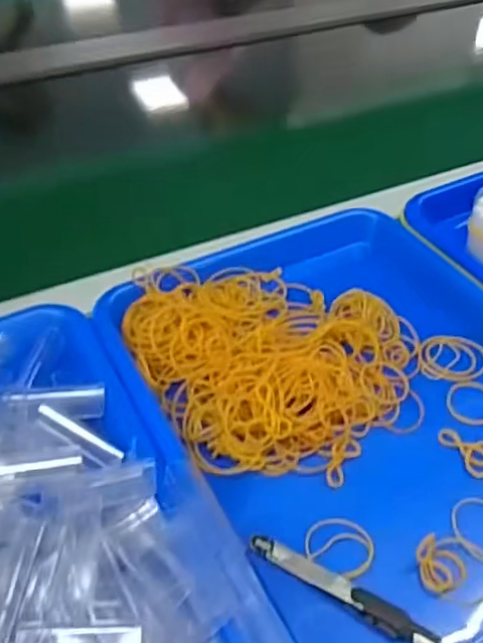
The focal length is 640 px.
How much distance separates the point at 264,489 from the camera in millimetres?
372

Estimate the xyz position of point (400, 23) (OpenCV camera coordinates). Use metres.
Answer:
(0.498, -0.932, 1.945)

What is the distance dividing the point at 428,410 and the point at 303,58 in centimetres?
260.6

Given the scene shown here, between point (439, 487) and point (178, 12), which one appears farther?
point (178, 12)

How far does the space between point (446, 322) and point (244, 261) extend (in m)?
0.16

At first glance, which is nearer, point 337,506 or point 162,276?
point 337,506

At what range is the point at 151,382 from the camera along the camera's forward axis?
1.361ft

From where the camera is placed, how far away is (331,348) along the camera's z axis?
0.42m

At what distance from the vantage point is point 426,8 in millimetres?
1844

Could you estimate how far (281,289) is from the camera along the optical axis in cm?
47.9

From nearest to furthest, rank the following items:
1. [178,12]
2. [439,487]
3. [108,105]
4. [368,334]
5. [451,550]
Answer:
[451,550] < [439,487] < [368,334] < [178,12] < [108,105]

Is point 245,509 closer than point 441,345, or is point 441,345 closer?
point 245,509

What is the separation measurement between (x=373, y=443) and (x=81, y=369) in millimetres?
191

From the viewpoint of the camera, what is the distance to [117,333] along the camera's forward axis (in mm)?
429

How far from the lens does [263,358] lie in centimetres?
41.3

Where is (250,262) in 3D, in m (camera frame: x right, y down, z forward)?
(0.007, -0.045, 0.489)

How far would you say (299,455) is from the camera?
38.2 centimetres

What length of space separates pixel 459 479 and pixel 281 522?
106mm

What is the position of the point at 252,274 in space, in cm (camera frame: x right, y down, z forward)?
(0.8, -3.6, 48.9)

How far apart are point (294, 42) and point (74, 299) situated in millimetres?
2475

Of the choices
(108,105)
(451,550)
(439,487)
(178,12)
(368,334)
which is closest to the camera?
(451,550)

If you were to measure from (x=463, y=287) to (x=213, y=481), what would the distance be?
231 millimetres

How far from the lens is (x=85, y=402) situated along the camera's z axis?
1.278 ft
